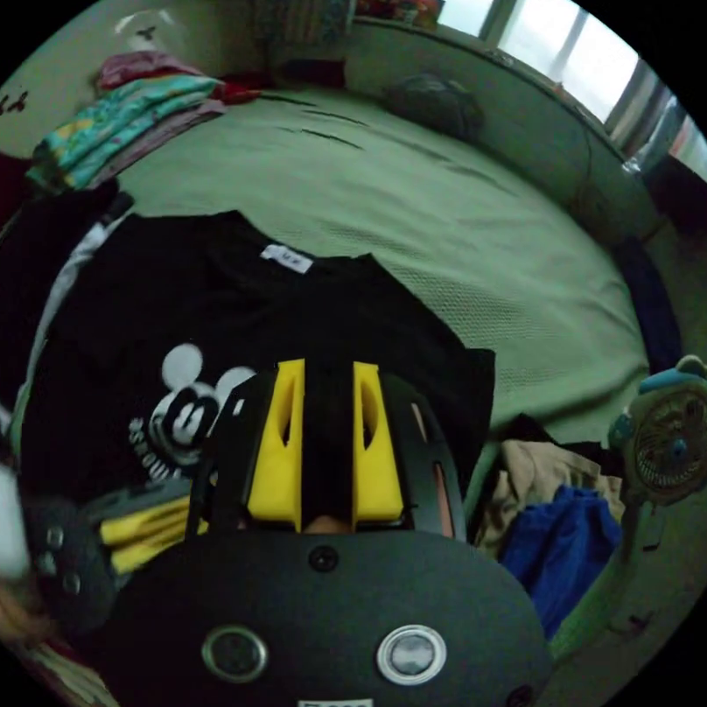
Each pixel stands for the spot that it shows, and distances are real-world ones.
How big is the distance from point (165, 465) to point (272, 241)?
0.283 meters

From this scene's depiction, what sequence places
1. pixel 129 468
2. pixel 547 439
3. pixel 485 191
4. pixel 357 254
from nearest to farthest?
pixel 129 468
pixel 547 439
pixel 357 254
pixel 485 191

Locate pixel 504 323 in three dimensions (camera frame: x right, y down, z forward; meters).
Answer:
(0.217, -0.046, 0.316)

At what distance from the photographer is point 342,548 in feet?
0.142

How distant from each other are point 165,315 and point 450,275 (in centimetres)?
36.5

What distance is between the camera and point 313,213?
326 mm

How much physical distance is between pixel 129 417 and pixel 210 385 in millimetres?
96

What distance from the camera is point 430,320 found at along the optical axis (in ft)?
0.934

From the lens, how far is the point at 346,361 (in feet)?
0.785

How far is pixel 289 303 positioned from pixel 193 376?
4.95 inches

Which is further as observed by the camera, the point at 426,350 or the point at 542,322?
the point at 542,322

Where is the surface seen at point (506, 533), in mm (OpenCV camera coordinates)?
(144, 158, 160)

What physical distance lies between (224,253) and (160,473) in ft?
0.838

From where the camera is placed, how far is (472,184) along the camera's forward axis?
0.532 metres

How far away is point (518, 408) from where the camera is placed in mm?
241

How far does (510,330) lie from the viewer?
0.314 meters

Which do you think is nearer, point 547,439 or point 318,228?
point 547,439

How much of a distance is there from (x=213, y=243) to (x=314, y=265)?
0.134 m

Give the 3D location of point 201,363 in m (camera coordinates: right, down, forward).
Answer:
(-0.151, 0.008, 0.215)

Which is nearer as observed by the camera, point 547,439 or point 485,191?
point 547,439

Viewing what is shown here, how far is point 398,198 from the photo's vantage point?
1.282ft

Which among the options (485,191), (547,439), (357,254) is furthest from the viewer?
(485,191)

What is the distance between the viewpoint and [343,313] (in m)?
0.263
